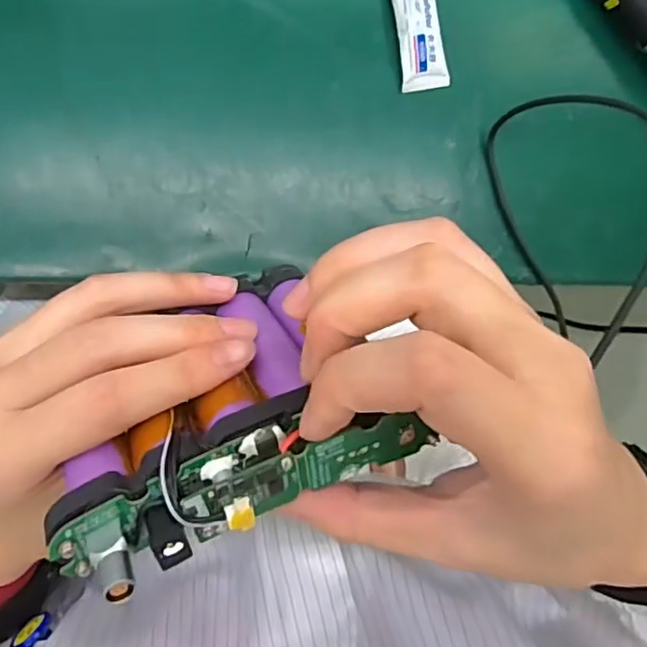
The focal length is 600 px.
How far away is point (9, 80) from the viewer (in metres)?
0.402

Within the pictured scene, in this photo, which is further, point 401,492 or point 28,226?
point 28,226

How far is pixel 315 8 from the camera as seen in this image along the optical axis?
0.437 metres

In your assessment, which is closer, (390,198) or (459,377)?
(459,377)

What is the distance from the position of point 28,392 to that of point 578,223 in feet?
1.475

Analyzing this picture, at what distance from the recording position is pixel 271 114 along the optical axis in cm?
44.1

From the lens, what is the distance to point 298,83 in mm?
442

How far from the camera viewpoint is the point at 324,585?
0.892 ft

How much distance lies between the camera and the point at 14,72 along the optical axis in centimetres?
40.1

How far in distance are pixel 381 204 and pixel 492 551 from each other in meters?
0.320

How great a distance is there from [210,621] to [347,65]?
14.78 inches

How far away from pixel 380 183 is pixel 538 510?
33.6 cm

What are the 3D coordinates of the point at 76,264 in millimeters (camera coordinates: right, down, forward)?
(-187, -46, 426)

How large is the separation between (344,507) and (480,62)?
40.5cm

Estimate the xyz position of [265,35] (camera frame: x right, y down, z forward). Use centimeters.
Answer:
(-4.5, -22.3, 43.1)

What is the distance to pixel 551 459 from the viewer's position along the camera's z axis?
0.158m

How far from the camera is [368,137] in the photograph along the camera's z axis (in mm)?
460

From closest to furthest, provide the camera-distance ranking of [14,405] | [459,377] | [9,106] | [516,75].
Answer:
[459,377] → [14,405] → [9,106] → [516,75]

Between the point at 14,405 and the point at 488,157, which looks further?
the point at 488,157

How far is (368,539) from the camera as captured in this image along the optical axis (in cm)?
18.8

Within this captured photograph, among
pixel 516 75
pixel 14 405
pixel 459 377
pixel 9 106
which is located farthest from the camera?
pixel 516 75

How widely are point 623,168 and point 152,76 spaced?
37.8cm

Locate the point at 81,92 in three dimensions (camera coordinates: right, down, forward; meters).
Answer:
(-0.183, -0.175, 0.409)
